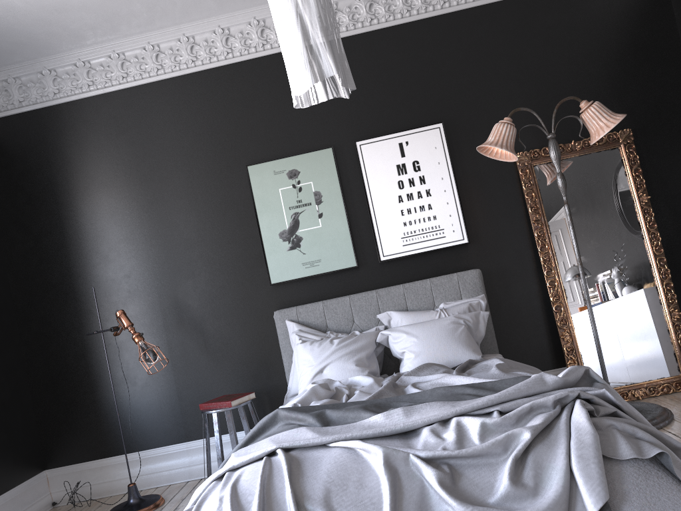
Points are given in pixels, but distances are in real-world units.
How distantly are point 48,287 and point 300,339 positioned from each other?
241cm

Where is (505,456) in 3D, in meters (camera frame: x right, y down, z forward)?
(0.67, 0.76, 2.39)

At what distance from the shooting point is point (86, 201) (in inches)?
208

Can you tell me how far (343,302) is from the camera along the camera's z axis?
16.3 ft

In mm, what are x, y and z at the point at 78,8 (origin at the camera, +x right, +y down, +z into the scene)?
(-2031, -2004, 4565)

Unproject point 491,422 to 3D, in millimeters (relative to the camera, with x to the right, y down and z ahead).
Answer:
(641, 659, 2511)

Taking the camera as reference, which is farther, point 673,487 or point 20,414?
point 20,414

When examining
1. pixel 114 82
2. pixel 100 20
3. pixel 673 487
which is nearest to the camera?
pixel 673 487

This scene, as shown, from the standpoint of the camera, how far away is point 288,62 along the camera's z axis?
1.47 metres

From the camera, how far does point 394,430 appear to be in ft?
8.79

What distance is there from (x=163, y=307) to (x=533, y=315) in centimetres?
322

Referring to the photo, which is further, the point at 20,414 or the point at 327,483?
the point at 20,414

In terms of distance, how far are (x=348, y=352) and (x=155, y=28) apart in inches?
129

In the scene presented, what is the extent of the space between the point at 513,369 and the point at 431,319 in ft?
3.83

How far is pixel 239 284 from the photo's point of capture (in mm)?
5188

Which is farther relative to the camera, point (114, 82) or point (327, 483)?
point (114, 82)

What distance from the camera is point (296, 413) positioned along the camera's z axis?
3.03 metres

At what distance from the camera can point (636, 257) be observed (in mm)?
4872

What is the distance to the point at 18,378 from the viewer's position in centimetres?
517

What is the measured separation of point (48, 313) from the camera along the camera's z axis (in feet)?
17.4

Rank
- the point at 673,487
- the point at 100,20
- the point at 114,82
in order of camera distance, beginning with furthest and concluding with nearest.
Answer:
the point at 114,82, the point at 100,20, the point at 673,487

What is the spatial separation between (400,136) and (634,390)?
2.83 m

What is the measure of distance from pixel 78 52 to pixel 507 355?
459cm
